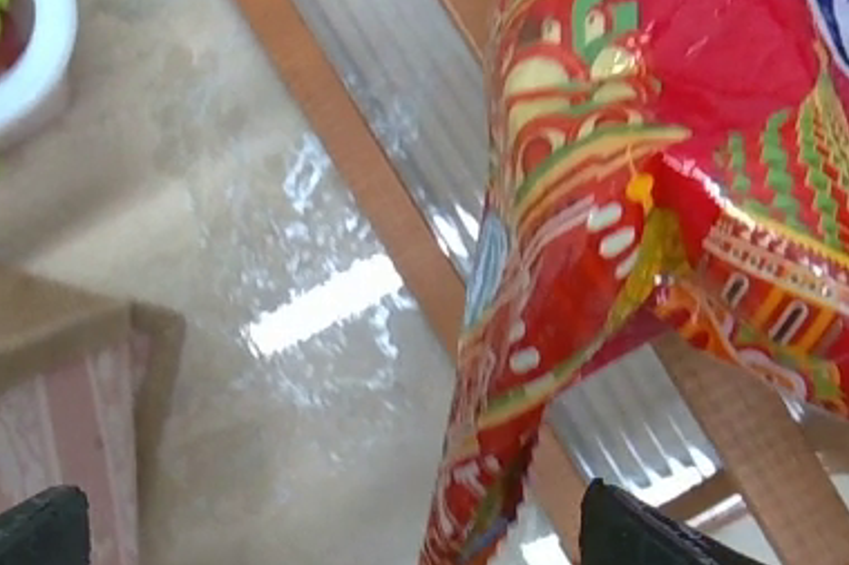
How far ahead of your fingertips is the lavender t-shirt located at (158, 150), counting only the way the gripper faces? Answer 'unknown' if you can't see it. unknown
Find the red snack packet. Give the pixel, then the depth in cm. Answer 'unknown' if you can't see it. (680, 141), 11cm
